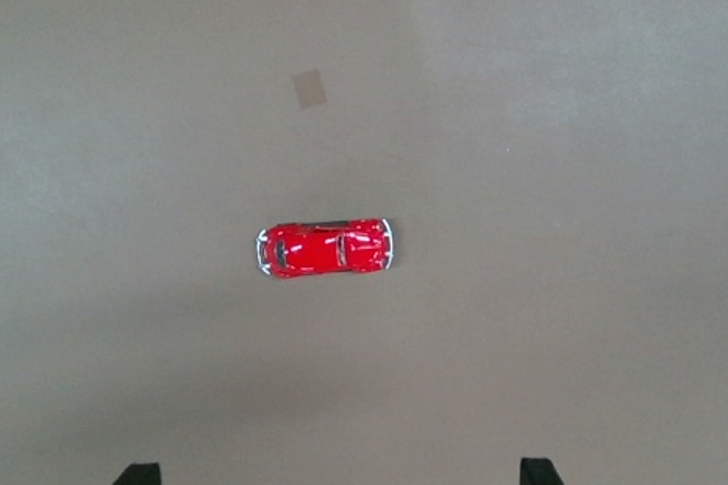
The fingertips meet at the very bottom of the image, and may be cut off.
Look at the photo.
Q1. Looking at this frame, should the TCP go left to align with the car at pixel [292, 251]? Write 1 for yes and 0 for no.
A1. 1

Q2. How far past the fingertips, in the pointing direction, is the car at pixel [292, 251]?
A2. Around 354 millimetres.

